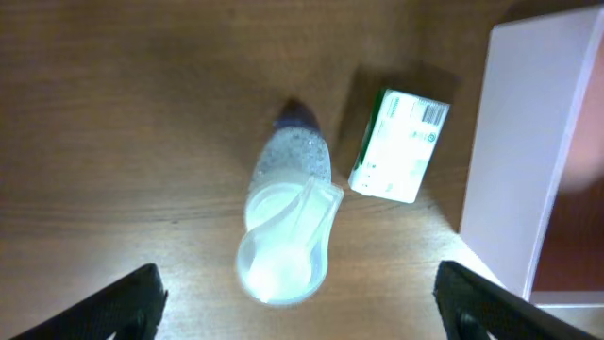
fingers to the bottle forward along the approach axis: 0.024 m.
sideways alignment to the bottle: Left: 0.010 m.
